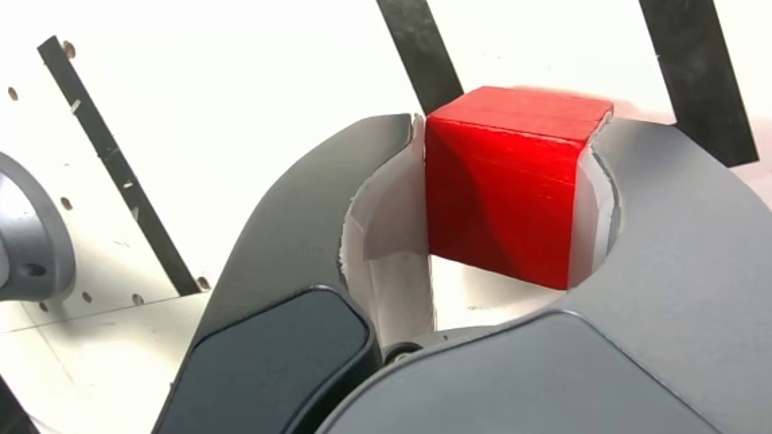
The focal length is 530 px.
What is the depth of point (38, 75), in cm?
27.4
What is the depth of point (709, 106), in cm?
15.5
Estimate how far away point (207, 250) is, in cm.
27.1
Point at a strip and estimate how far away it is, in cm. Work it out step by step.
Position in the image: (112, 163)
Edges: (45, 41), (190, 293)
Apparent size = √((190 − 45)² + (293 − 41)²) = 291 px
Physical size ≈ 15.0 cm
Distance = focal length × physical size ÷ apparent size = 530 × 15.0 ÷ 291 = 27.3 cm
